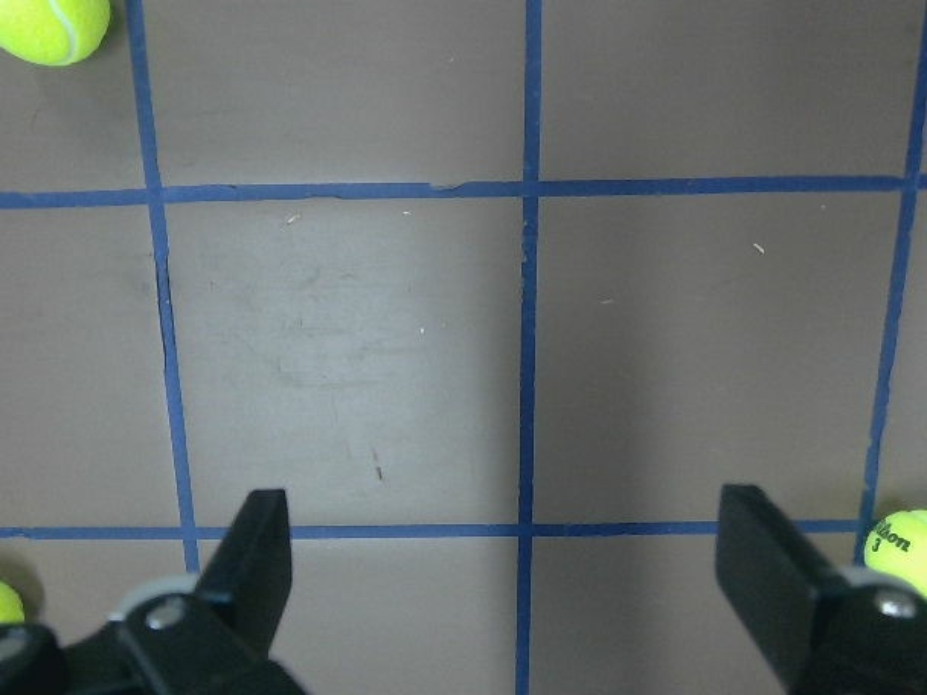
How far is the yellow-green ball at <44, 12> in front of your fingers, counting only the gripper's forward direction? I need it in meters. 0.251 m
sideways and vertical correction to aim the gripper at the yellow-green ball at <44, 12>? I need it in meters. 0.234 m to the left and 0.157 m up
